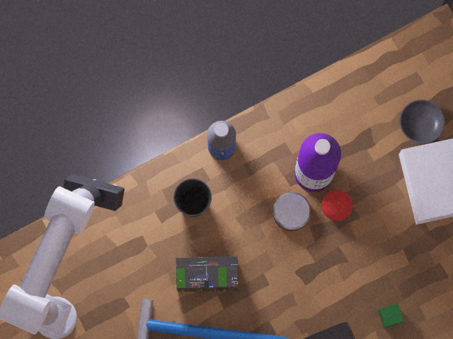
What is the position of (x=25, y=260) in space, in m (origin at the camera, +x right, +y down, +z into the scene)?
(-0.450, 0.204, 3.171)

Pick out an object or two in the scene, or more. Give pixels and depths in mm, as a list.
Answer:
- bottle [317, 162]: 2940 mm

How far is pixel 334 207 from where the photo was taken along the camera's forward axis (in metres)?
3.128

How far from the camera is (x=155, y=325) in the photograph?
3.119 meters

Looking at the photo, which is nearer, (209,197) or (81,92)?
(209,197)

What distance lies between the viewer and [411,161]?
10.339 ft

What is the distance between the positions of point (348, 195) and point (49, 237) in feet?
2.419

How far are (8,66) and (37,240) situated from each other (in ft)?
3.740

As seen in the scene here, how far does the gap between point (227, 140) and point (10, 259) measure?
0.565 m

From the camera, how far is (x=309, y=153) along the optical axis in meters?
2.942

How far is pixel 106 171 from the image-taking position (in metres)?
4.138

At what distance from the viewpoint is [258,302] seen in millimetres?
3153

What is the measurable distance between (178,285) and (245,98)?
120.1cm

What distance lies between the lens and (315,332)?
314.1 cm

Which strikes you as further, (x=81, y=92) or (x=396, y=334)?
(x=81, y=92)

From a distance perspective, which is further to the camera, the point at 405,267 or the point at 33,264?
the point at 405,267

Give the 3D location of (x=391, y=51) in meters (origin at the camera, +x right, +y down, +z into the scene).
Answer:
(0.379, -0.271, 3.257)

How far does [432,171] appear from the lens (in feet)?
10.325
